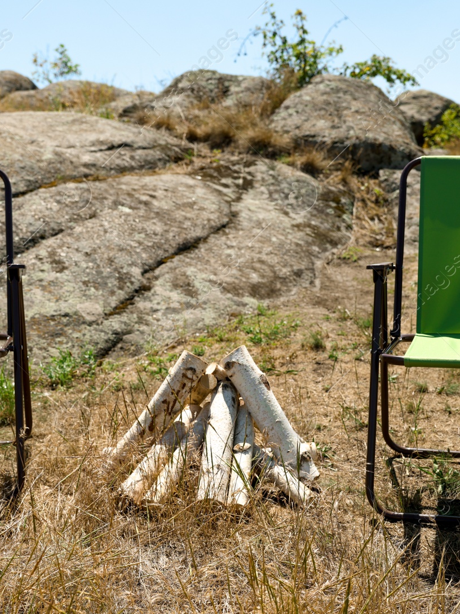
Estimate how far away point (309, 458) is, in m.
2.555
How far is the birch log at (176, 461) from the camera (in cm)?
239.1
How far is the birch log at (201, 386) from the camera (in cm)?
270.3
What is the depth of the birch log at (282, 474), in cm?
243.6
